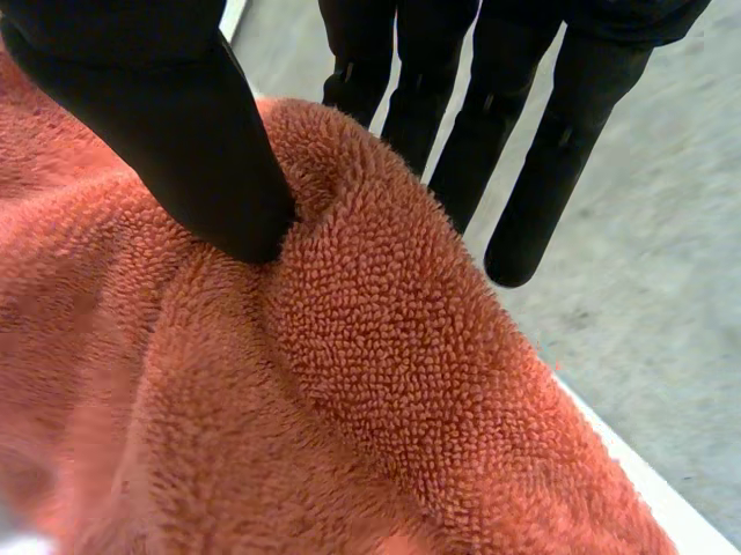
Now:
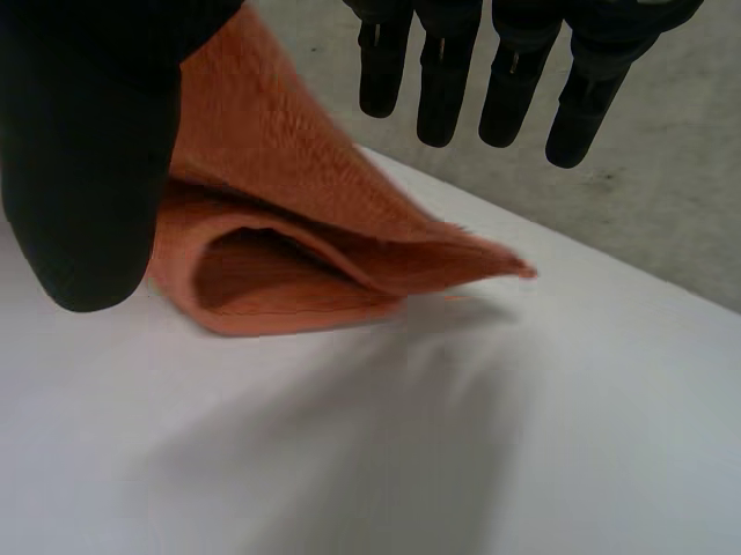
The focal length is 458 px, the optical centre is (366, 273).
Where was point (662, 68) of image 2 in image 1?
[656, 240]
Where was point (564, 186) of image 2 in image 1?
[545, 310]
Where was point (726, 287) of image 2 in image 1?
[658, 450]
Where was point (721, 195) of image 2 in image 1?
[676, 368]
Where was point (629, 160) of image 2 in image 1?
[606, 307]
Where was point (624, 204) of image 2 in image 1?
[592, 344]
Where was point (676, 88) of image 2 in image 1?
[663, 261]
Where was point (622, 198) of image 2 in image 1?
[591, 338]
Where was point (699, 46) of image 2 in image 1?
[691, 234]
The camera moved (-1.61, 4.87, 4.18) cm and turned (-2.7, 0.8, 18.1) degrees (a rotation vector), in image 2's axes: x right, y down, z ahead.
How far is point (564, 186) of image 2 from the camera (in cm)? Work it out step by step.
Match in image 1: (545, 310)
Lens distortion: small
Corrected for the turn = (545, 310) rotated by (2.7, -0.8, -18.1) degrees = (537, 232)
Disparity in y = 232 − 186 = 46 px
Pixels from centre = 232 − 273 = -41 px
Depth = (focal length × move down − pixels from centre × move ahead) ÷ disparity = (458 × 4.87 − (-41) × 4.18) ÷ 46 = (2230.46 − (-171.38)) ÷ 46 = 2401.84 ÷ 46 = 52.2 cm
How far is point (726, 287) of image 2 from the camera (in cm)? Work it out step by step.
Match in image 1: (658, 450)
Lens distortion: small
Corrected for the turn = (658, 450) rotated by (2.7, -0.8, -18.1) degrees = (682, 329)
Disparity in x = 682 − 726 = -44 px
Pixels from centre = 682 − 366 = 316 px
Depth = (focal length × move right − pixels from centre × move ahead) ÷ disparity = (458 × (-1.61) − 316 × 4.18) ÷ (-44) = (-737.38 − 1320.88) ÷ (-44) = -2058.26 ÷ (-44) = 46.8 cm
